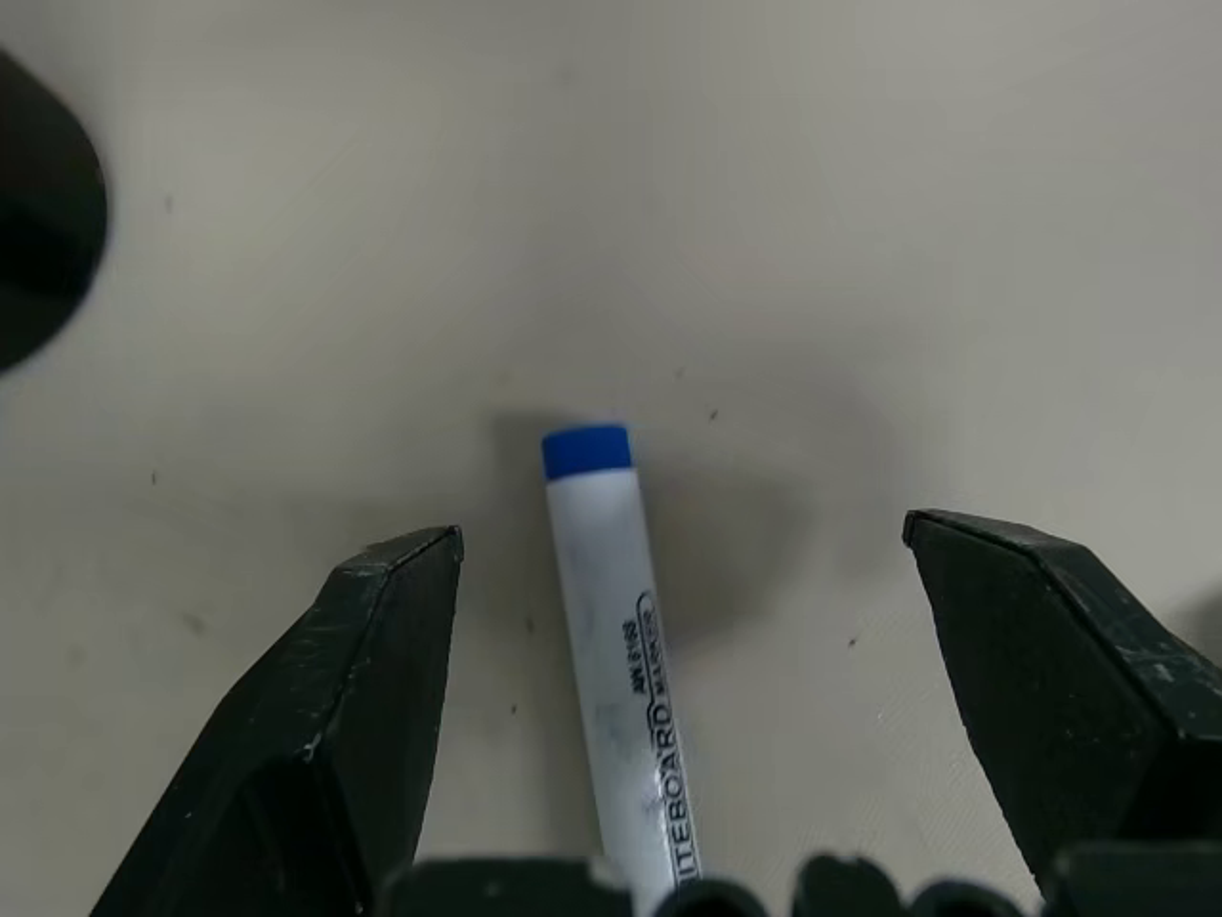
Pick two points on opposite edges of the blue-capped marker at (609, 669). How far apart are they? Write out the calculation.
Physical size ≈ 1.3 cm
Edge pixels: (574, 675), (663, 661)
Size in the image = sqrt((663 - 574)^2 + (675 - 661)^2) = 90 px
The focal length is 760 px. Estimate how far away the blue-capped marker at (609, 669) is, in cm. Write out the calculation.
Distance from the camera = focal length * physical size / size in the image = 760 * 1.3 / 90 = 11.0 cm
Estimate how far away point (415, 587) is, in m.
0.082
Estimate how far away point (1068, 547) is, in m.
0.077
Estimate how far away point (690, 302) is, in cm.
11.8
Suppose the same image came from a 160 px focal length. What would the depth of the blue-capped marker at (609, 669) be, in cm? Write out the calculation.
Distance from the camera = focal length * physical size / size in the image = 160 * 1.3 / 90 = 2.3 cm
